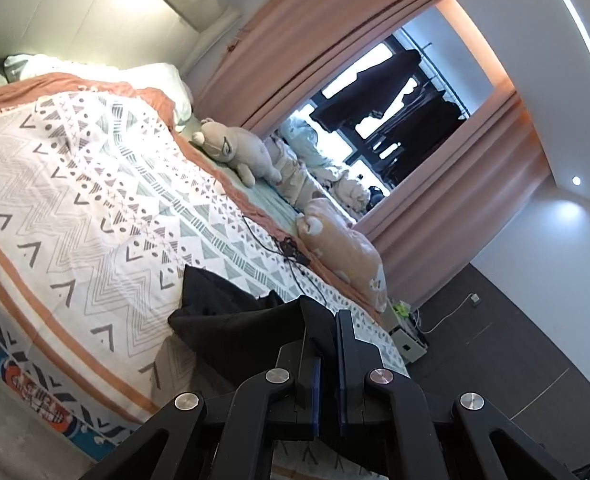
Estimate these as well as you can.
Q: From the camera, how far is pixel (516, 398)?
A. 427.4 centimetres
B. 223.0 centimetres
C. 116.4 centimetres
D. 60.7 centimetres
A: C
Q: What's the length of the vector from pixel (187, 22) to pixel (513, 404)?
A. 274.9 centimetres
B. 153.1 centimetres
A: A
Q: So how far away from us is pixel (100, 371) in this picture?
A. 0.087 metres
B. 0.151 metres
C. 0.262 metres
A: C
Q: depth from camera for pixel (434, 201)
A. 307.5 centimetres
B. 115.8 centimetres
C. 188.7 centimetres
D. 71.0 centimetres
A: C
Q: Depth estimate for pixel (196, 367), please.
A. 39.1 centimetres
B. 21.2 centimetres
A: A
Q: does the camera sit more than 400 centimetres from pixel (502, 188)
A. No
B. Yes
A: A
